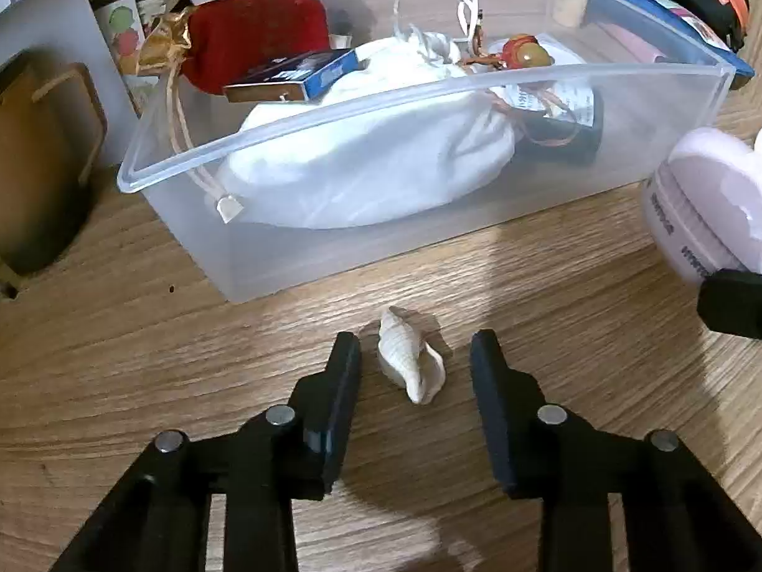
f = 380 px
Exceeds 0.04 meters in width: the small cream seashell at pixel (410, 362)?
no

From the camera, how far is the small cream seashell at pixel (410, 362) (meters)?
0.112 meters

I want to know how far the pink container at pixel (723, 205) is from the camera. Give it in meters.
0.078 meters

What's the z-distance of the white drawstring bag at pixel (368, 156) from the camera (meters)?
0.110 meters

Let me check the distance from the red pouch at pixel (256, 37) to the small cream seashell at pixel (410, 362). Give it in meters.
0.140 meters

